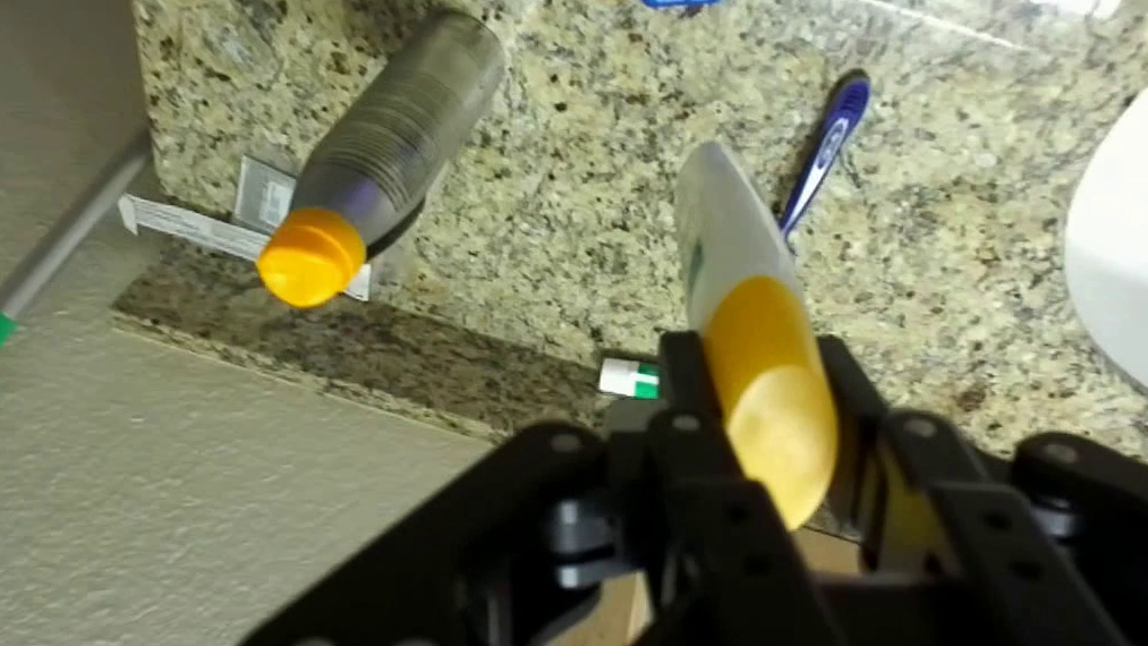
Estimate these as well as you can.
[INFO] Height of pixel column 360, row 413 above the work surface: 78 mm
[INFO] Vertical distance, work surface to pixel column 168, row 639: 224 mm
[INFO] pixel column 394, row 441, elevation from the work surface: 87 mm
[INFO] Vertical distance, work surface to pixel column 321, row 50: 0 mm
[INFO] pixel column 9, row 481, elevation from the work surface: 168 mm
